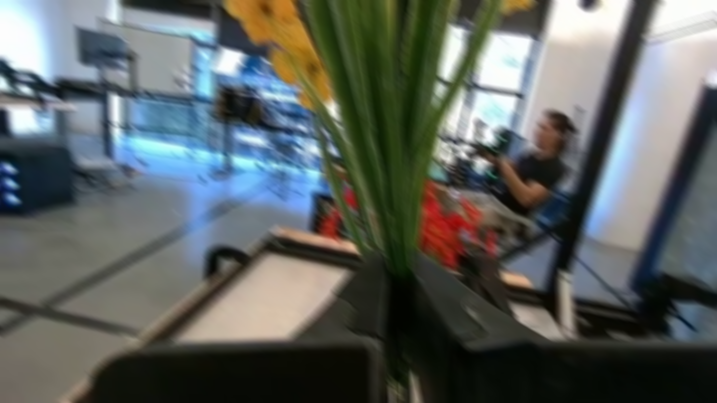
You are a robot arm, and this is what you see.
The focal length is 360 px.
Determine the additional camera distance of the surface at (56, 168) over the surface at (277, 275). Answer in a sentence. In this image, the surface at (56, 168) is behind the surface at (277, 275) by roughly 1.85 m.
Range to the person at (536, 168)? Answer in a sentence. In camera coordinates, the person at (536, 168) has a depth of 2.63 m.
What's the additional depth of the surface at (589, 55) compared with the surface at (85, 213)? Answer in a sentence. Relative to the camera, the surface at (589, 55) is deeper than the surface at (85, 213) by 1.22 m.
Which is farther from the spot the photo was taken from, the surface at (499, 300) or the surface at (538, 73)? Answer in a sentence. Out of the surface at (499, 300) and the surface at (538, 73), the one further from the camera is the surface at (538, 73).
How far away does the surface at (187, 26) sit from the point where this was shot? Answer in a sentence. The surface at (187, 26) is at a depth of 4.41 m.
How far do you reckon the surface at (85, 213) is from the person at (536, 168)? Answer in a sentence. The Euclidean distance from the surface at (85, 213) to the person at (536, 168) measures 3.39 m.
